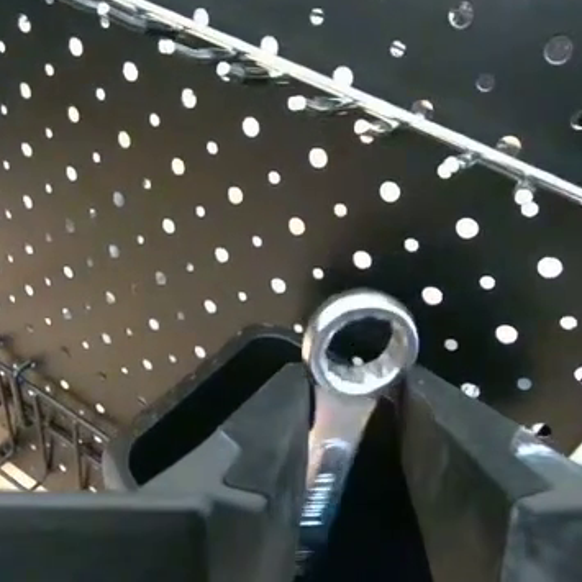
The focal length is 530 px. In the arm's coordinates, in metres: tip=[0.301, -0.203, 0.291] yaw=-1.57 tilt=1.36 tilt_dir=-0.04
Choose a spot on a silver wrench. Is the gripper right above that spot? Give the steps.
Silver wrench: at (354, 350)
Going straight down, the gripper lands at: (357, 380)
Gap right in the image ≈ -0.001 m
Gap up in the image ≈ 0.007 m
Image right, in the arm's axes = (cos(yaw), sin(yaw)) = (cos(-1.57), sin(-1.57)) = (0.001, -1.000)
Image up, in the arm's axes = (-sin(yaw), cos(yaw)) = (1.000, 0.001)
Move = gap right × image right + gap up × image up = -0.001 × (0.001, -1.000) + 0.007 × (1.000, 0.001) = (0.007, 0.001) m
New position = tip + move = (0.301, -0.203) + (0.007, 0.001) = (0.308, -0.202) m
Length of the move = √(0.007² + 0.001²) = 0.007 m
Lined up (within 0.02 m)? 0.007 < 0.02, so yes
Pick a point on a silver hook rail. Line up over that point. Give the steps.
Silver hook rail: at (335, 94)
Going straight down, the gripper lands at: (357, 380)
Gap right in the image ≈ -0.011 m
Gap up in the image ≈ 0.082 m
Image right, in the arm's axes = (cos(yaw), sin(yaw)) = (cos(-1.57), sin(-1.57)) = (0.001, -1.000)
Image up, in the arm's axes = (-sin(yaw), cos(yaw)) = (1.000, 0.001)
Move = gap right × image right + gap up × image up = -0.011 × (0.001, -1.000) + 0.082 × (1.000, 0.001) = (0.082, 0.011) m
New position = tip + move = (0.301, -0.203) + (0.082, 0.011) = (0.383, -0.192) m
Length of the move = √(0.082² + 0.011²) = 0.083 m
Already lined up (within 0.02 m)? 0.083 ≥ 0.02, so no
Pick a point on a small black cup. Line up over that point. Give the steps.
Small black cup: at (207, 405)
Going straight down, the gripper lands at: (357, 380)
Gap right in the image ≈ -0.032 m
Gap up in the image ≈ 0.036 m, ignoring height (the point only appears below the landing spot because of the viewpoint)
Image right, in the arm's axes = (cos(yaw), sin(yaw)) = (cos(-1.57), sin(-1.57)) = (0.001, -1.000)
Image up, in the arm's axes = (-sin(yaw), cos(yaw)) = (1.000, 0.001)
Move = gap right × image right + gap up × image up = -0.032 × (0.001, -1.000) + 0.036 × (1.000, 0.001) = (0.036, 0.032) m
New position = tip + move = (0.301, -0.203) + (0.036, 0.032) = (0.337, -0.171) m
Length of the move = √(0.036² + 0.032²) = 0.048 m
Already lined up (within 0.02 m)? 0.048 ≥ 0.02, so no
